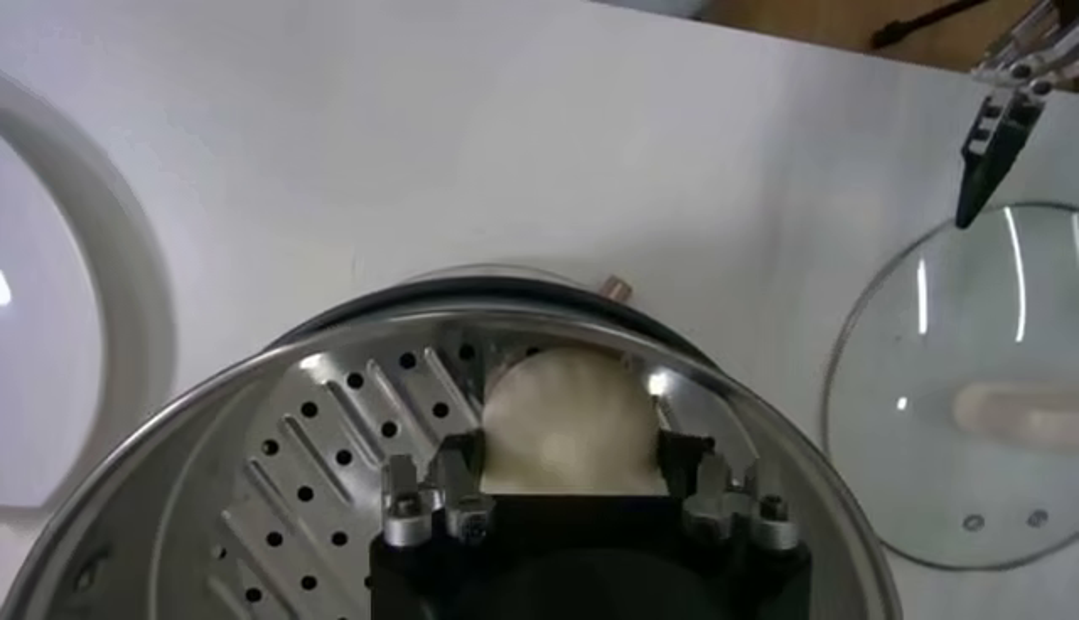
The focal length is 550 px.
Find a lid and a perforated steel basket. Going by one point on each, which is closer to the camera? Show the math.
Lid: pixel (953, 369), depth ≈ 41.1 cm
Perforated steel basket: pixel (220, 524), depth ≈ 23.3 cm
Depths: 23.3 < 41.1
Answer: perforated steel basket
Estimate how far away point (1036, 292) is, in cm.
40.9
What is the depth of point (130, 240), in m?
0.345
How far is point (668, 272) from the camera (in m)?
0.382
